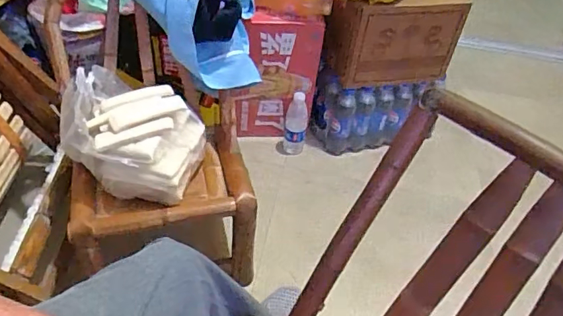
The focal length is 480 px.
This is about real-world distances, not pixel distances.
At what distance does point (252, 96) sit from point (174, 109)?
0.481m

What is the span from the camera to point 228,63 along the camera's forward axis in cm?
100.6

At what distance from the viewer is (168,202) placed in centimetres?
93.5

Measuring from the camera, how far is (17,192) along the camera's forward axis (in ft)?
4.064

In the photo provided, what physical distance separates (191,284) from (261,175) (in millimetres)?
834

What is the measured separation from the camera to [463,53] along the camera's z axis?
1957 millimetres

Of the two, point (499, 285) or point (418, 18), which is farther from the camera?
point (418, 18)

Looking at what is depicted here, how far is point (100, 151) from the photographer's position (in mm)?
885

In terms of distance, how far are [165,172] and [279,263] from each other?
16.73 inches

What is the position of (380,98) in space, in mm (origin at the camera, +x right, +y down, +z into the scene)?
(291, -174, 1408)

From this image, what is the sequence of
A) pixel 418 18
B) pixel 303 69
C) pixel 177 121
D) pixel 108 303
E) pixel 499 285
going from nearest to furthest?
1. pixel 108 303
2. pixel 499 285
3. pixel 177 121
4. pixel 418 18
5. pixel 303 69

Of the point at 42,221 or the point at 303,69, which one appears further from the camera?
the point at 303,69

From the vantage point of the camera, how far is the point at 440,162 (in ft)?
4.634

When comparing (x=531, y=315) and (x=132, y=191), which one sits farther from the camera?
(x=132, y=191)

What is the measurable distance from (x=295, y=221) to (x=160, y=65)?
1.749ft

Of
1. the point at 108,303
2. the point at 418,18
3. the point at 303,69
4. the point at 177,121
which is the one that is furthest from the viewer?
the point at 303,69

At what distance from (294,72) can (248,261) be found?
1.898 feet

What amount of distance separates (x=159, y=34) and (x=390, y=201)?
0.811m

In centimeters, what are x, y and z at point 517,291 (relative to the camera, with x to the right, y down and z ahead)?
(26.9, 15.2, 55.1)

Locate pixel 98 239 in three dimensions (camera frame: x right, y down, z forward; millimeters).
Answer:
(-350, 155, 917)

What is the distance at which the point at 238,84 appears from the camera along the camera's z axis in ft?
3.358

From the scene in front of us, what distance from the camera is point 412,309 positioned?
0.633 meters

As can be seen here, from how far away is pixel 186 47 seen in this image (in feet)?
3.218
